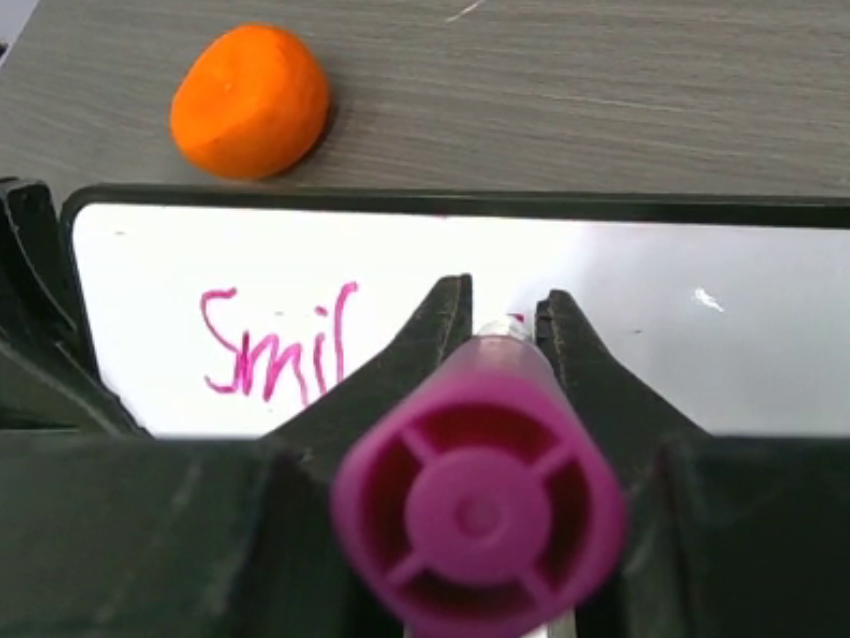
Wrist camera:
### To remove the orange at [250, 108] from the shot by discarding one half, right or left, which half goes?
left

### If a waterline drawn on the image rose steadily from its bottom edge, which of the orange at [250, 108] or the magenta-pink handwritten script would it reach last?
the orange

### Which would a tape measure from the camera show a bigger reading for, the orange at [250, 108] or the magenta-pink handwritten script?
the orange

### Suppose the orange at [250, 108] gets bumped leftward in the photo. Does that move it toward the centre?
no

